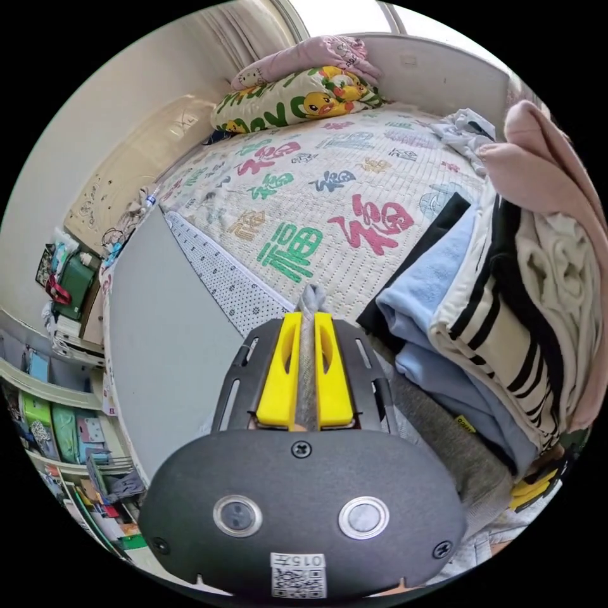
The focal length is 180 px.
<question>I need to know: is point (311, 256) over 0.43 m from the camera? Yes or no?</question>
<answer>No.</answer>
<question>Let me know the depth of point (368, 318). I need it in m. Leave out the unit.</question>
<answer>0.195</answer>
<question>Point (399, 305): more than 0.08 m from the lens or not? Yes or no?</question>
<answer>Yes.</answer>
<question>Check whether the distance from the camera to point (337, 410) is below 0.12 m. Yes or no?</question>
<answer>Yes.</answer>
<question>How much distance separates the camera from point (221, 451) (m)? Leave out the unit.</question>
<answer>0.042</answer>
